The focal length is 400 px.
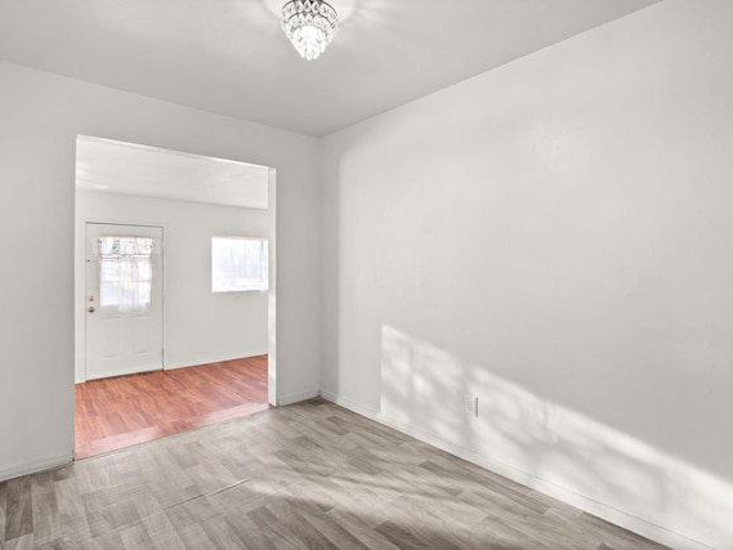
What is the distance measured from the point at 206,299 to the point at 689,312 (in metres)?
5.99

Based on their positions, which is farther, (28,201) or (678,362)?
(28,201)

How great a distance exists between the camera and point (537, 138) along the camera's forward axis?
2484mm

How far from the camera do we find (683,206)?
194cm

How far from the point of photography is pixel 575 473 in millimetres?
2301

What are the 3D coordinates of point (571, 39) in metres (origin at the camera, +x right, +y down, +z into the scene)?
(1.20, -1.38, 2.34)

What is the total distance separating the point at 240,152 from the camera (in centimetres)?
366

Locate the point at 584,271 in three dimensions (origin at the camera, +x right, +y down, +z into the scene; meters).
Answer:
(1.24, -0.02, 2.29)

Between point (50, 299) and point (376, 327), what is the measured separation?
8.01 feet

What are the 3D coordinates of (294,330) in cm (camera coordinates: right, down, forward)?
(-73, 56, 405)

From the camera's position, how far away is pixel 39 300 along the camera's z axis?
8.94 ft

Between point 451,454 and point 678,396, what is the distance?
1.52 meters

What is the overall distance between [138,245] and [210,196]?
1.23 metres

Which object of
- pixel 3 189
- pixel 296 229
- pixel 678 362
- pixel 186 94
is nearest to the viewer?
pixel 678 362

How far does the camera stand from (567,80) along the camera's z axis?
236 cm

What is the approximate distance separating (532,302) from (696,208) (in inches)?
37.1

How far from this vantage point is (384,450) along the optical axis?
3012 millimetres

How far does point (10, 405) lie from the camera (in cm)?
261

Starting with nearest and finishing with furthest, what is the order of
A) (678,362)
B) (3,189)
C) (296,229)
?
(678,362), (3,189), (296,229)

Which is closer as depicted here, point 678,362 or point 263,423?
point 678,362

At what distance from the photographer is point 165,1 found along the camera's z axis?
2.00 m

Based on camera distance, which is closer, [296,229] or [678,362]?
[678,362]

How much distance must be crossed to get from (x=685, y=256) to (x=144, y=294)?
607 cm
